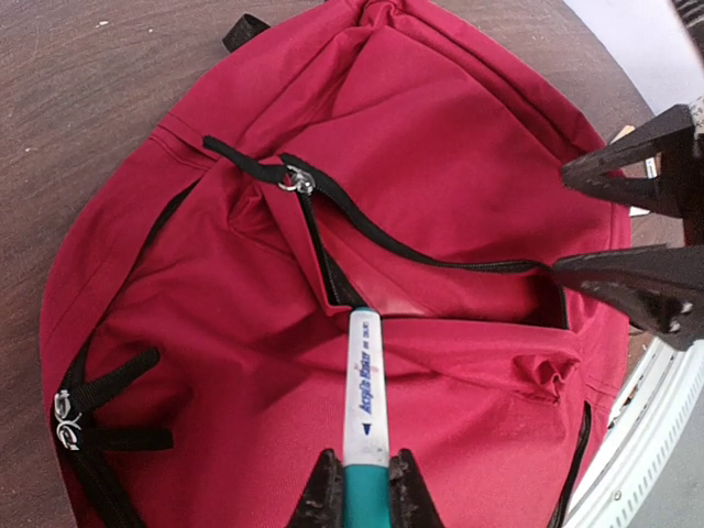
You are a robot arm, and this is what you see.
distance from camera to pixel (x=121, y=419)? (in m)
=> 0.127 m
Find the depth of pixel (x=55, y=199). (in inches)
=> 7.3 in
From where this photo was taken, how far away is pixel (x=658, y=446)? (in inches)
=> 10.8 in
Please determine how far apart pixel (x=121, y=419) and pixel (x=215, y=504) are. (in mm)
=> 53 mm
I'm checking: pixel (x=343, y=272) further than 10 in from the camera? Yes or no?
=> no
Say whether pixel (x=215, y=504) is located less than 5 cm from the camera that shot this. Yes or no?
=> no
